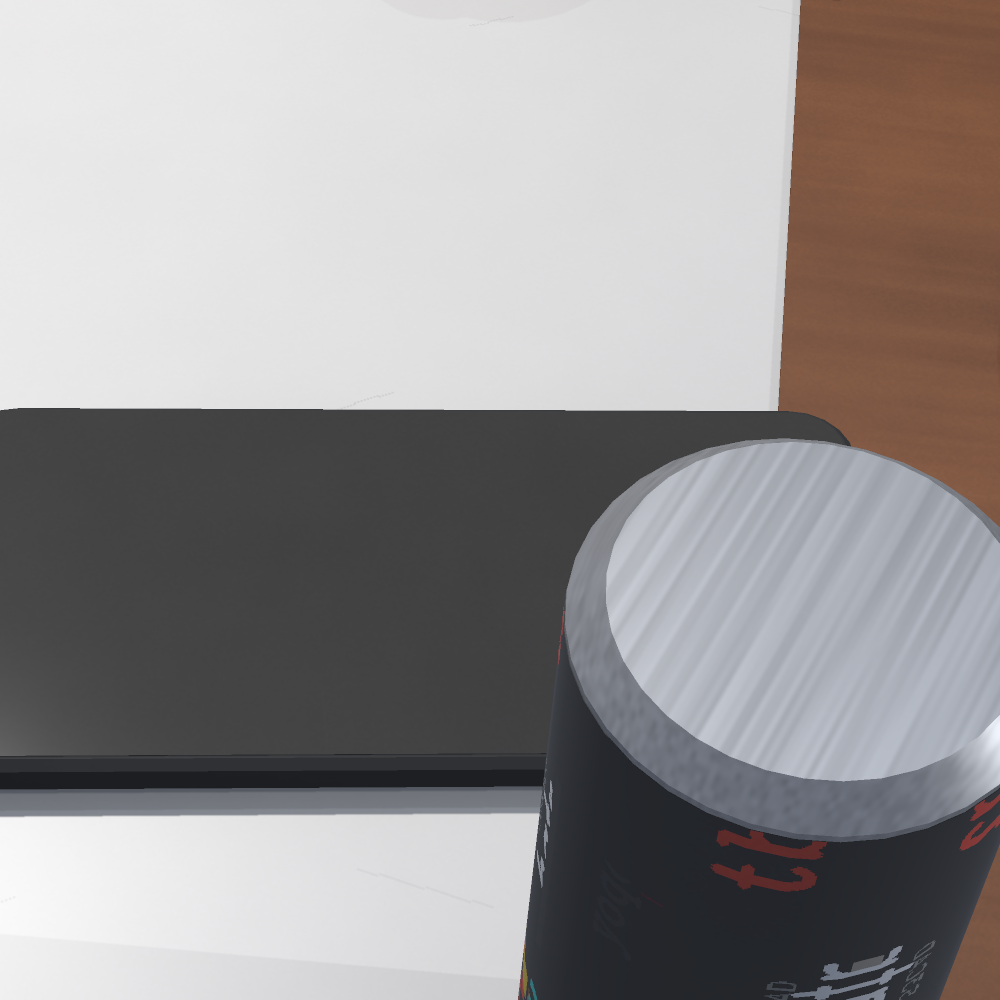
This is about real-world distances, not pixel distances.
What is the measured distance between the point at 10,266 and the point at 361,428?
3.29 inches

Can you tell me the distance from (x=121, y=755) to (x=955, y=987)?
0.136 meters

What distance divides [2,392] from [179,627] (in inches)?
2.78

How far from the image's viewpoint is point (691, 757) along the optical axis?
250 mm

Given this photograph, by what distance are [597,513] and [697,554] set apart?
16.6 centimetres

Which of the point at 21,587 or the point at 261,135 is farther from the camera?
the point at 261,135

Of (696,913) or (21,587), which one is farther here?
(21,587)

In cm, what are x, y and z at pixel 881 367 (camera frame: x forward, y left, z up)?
(46.9, -7.2, 2.5)

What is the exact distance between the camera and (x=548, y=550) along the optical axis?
42.6 cm

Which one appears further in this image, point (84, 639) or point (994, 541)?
point (84, 639)

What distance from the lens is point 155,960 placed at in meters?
0.382

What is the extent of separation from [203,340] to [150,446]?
36 mm

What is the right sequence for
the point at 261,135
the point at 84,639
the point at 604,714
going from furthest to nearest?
1. the point at 261,135
2. the point at 84,639
3. the point at 604,714

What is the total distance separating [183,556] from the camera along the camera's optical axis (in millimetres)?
421

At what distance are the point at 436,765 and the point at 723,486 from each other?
0.453 feet

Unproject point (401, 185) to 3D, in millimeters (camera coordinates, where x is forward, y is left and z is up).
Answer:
(495, 20, 63)

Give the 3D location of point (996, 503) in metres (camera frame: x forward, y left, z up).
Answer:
(0.448, -0.090, -0.001)

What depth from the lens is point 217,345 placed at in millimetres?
465

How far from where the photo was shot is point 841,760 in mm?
249

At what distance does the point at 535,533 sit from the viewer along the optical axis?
1.404ft

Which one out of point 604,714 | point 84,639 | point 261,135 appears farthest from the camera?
point 261,135

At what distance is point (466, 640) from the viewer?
0.413 m

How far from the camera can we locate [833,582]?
26.4 cm
